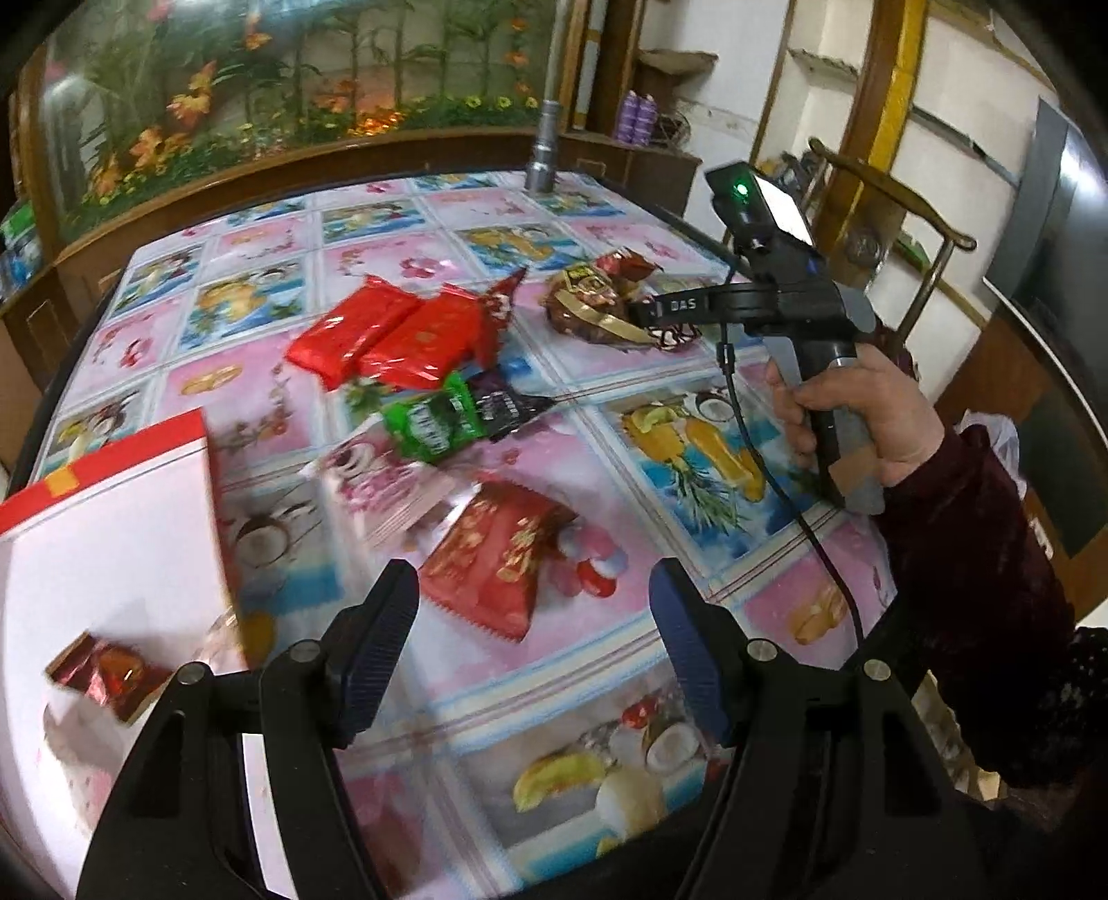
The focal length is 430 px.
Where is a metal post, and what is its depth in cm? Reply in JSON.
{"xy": [543, 148], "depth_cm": 51.5}
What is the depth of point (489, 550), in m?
0.174
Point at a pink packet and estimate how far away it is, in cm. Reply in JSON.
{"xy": [384, 484], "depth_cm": 18.3}
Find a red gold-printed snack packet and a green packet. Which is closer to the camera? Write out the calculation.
Red gold-printed snack packet: at (495, 553), depth ≈ 17.2 cm
Green packet: at (432, 423), depth ≈ 21.8 cm
Comparison: 17.2 < 21.8
Closer to the camera: red gold-printed snack packet
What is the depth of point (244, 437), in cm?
21.6
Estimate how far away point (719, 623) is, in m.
0.083
